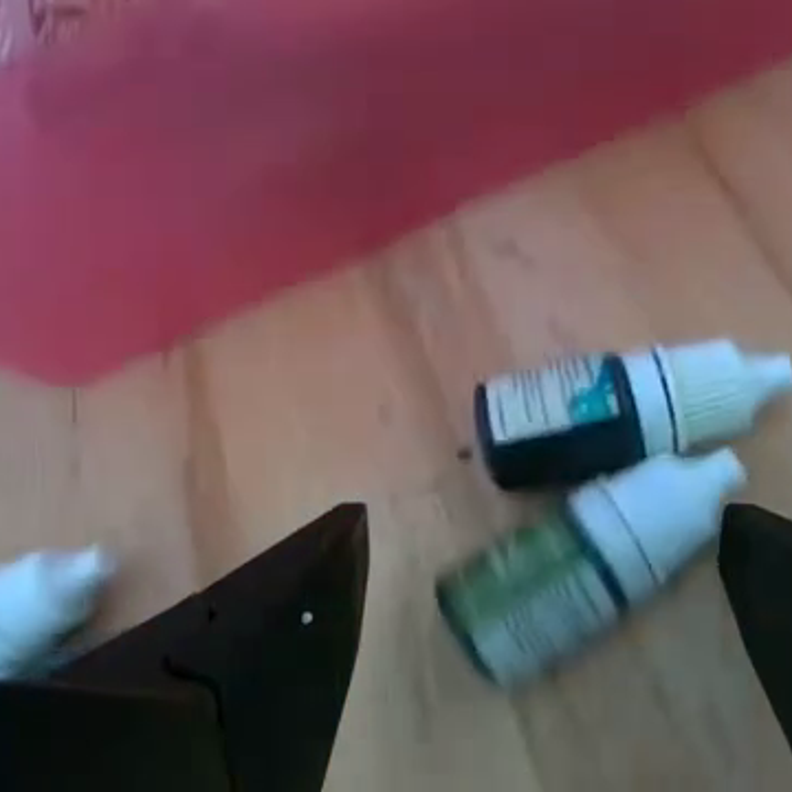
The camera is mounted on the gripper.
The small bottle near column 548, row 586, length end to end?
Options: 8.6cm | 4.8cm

4.8cm

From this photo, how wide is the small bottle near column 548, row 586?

1.7cm.

